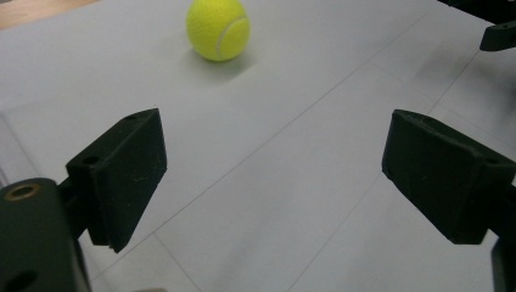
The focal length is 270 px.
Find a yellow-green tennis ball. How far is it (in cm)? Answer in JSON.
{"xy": [217, 21], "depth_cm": 24.7}
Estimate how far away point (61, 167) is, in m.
0.204
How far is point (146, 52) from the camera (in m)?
0.293
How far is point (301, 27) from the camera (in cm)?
35.6
